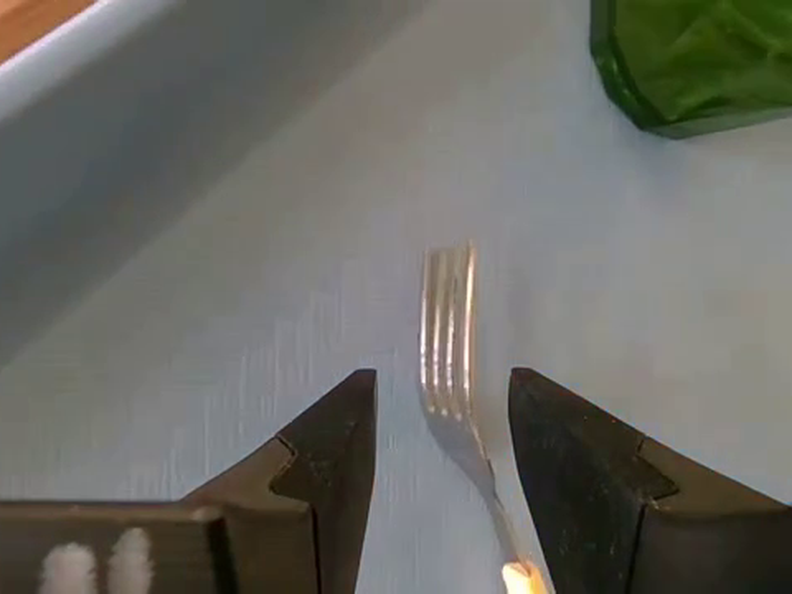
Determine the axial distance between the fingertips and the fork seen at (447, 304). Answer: 5.1 cm
